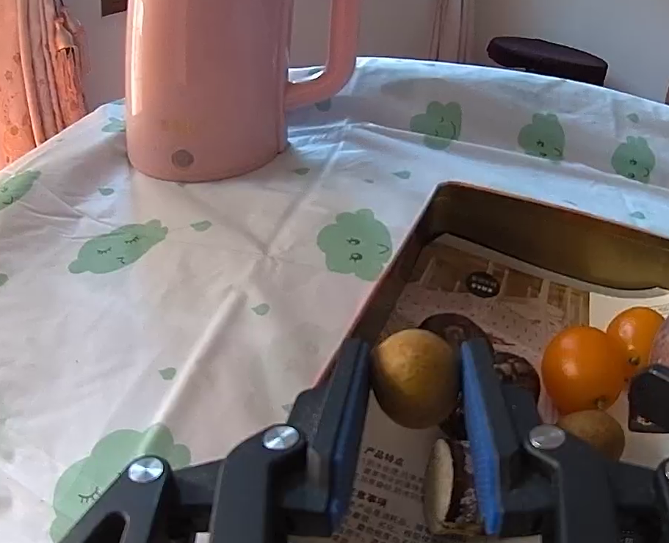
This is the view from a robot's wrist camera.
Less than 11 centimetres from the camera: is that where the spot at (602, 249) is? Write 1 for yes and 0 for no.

0

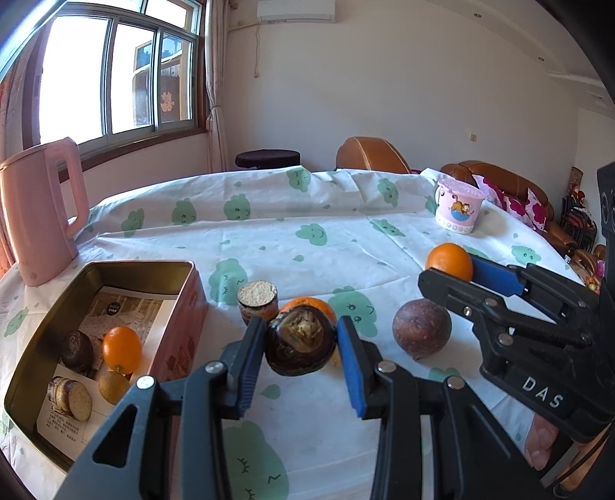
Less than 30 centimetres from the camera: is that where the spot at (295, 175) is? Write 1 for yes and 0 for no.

0

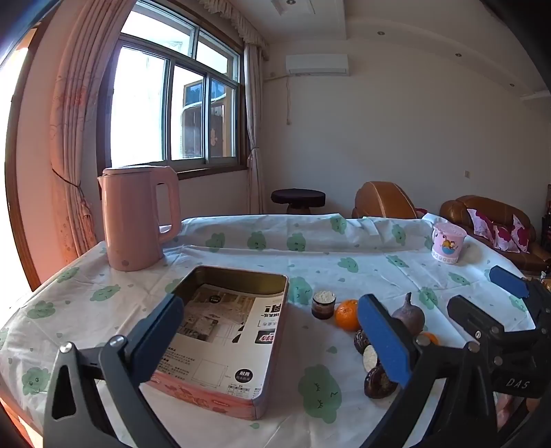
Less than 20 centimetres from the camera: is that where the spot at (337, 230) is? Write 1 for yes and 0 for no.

0

